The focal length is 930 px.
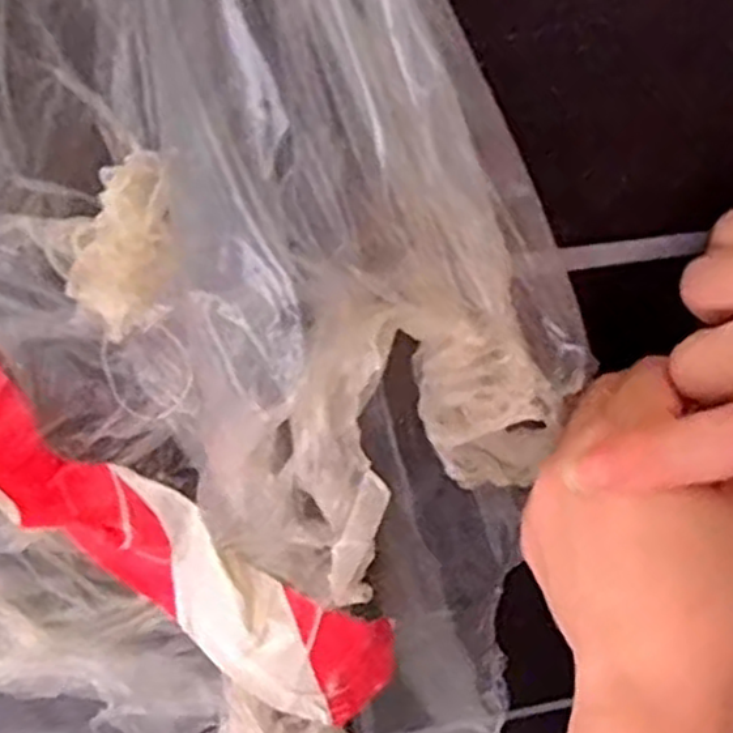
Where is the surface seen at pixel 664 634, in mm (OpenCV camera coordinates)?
(78, 70, 232)

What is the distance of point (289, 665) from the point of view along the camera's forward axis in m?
0.322

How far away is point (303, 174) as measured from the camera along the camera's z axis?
0.231 m

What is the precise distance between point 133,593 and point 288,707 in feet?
0.229

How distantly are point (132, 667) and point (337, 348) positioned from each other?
15.6 centimetres

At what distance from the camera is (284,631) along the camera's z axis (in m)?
0.316

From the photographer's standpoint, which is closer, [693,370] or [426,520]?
[693,370]

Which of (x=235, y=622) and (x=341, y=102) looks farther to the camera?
(x=235, y=622)

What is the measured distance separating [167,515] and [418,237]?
121mm

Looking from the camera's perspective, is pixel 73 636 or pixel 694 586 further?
pixel 73 636

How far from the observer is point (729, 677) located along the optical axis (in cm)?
23.1

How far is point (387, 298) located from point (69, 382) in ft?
0.320

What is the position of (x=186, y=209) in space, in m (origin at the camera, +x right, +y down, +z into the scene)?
(-0.041, -0.035, 0.226)

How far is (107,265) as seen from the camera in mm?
230

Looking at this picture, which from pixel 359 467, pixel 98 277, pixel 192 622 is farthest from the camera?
pixel 192 622

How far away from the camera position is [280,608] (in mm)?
314

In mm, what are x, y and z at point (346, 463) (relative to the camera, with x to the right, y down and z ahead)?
(-5, 27, 259)

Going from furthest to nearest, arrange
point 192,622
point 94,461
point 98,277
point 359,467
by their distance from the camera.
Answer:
point 192,622
point 94,461
point 359,467
point 98,277

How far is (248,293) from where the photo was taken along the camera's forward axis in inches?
9.06

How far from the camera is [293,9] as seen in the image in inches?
8.70

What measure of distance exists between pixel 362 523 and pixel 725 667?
4.26 inches

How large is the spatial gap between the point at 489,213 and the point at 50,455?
14.9 centimetres

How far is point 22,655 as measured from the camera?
30.2 centimetres
